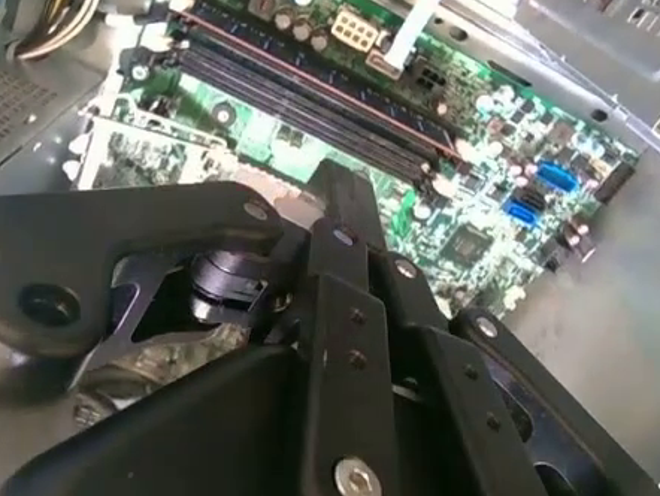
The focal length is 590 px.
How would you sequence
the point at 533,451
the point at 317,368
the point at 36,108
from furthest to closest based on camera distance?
the point at 36,108, the point at 533,451, the point at 317,368

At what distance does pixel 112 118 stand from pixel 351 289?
0.204 m

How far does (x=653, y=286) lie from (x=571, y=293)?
51 mm

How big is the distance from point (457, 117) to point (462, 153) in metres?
0.021

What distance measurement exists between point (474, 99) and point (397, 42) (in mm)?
54

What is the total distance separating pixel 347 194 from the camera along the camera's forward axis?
145mm

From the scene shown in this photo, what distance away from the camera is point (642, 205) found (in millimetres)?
287

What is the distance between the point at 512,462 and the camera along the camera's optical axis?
77 millimetres

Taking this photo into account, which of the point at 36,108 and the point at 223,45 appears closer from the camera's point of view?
the point at 36,108

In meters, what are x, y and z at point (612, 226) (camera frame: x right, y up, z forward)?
(0.143, 0.011, 0.299)

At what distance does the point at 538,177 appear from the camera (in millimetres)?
297

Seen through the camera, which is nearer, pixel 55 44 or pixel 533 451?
pixel 533 451

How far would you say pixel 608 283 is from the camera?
0.947ft

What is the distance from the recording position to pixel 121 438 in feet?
0.209

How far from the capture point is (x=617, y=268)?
28.6cm

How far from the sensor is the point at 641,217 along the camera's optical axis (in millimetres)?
284

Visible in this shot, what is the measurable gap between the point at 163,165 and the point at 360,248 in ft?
0.661

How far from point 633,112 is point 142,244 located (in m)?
0.139

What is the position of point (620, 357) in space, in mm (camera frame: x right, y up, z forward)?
(128, -48, 264)

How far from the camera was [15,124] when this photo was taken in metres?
0.217

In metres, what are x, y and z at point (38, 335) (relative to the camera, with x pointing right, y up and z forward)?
(-0.032, -0.010, 0.064)

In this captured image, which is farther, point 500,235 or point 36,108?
point 500,235

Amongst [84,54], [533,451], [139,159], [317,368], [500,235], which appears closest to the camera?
[317,368]
